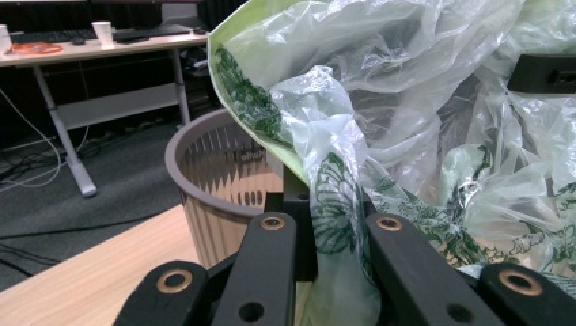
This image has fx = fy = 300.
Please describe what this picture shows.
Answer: A black gripper holds a translucent plastic bag with green printing near a slotted waste bin, with a desk and cables on a grey floor in the background.
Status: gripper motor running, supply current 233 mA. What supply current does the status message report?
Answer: The reported supply current is 233 mA.
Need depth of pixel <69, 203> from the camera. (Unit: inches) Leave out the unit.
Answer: 60.2
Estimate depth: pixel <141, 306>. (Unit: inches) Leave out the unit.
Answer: 2.0
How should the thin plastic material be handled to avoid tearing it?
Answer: Grip gently and pull slowly.
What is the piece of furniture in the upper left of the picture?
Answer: A desk.
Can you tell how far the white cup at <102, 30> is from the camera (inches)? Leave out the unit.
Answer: 53.6
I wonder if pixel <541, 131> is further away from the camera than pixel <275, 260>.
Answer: Yes.
